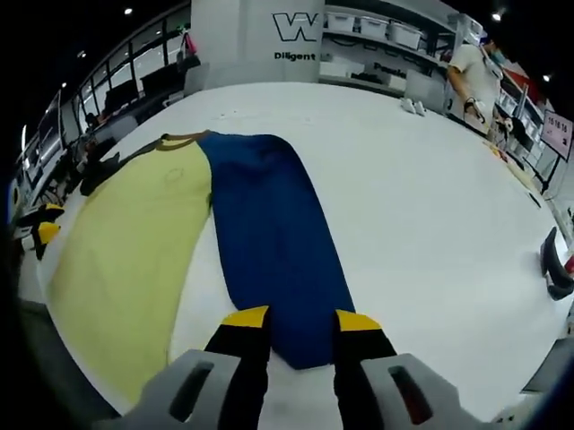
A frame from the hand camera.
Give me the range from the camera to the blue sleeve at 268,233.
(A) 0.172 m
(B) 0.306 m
A
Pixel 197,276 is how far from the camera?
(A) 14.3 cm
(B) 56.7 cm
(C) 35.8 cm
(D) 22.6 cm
A
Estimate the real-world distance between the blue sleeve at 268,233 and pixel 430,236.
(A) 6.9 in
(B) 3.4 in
A
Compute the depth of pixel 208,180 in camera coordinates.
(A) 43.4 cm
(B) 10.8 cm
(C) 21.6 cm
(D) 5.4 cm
C
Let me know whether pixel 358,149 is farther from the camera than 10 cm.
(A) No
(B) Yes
B
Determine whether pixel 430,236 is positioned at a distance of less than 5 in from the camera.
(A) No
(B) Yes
A
